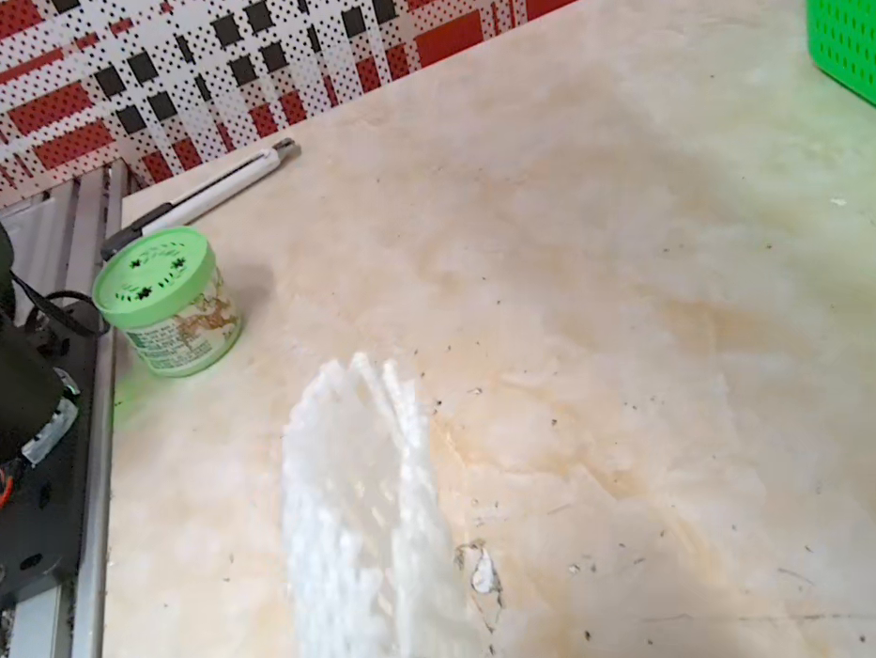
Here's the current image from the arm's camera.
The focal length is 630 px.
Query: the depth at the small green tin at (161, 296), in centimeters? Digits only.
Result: 32.8
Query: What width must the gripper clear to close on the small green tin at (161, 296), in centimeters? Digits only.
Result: 5.7
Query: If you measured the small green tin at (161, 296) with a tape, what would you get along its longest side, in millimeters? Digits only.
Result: 81
